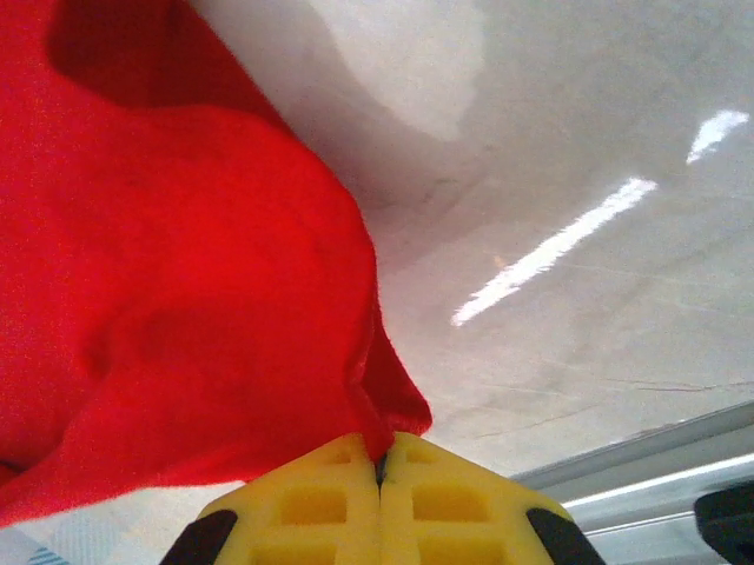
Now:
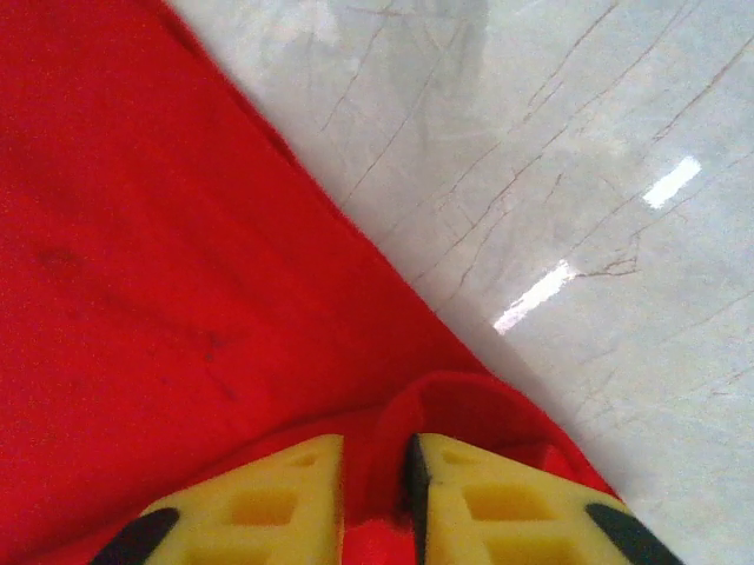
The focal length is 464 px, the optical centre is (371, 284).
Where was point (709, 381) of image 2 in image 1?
out of view
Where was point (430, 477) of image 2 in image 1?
on the gripper
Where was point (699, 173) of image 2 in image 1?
out of view
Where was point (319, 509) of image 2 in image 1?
on the gripper
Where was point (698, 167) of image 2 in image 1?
out of view
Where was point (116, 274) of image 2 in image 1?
out of view
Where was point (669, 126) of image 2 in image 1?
out of view
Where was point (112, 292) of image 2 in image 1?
out of view
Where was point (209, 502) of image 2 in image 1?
on the gripper
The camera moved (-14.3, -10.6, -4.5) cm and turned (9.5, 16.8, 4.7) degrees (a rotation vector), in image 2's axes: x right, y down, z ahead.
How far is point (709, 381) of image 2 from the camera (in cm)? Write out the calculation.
Match in image 1: out of view, so can't triangulate
Estimated depth ≈ 12.6 cm
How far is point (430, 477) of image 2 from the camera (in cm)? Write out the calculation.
Match in image 1: it moves with the camera, so can't triangulate
Estimated depth ≈ 7.1 cm
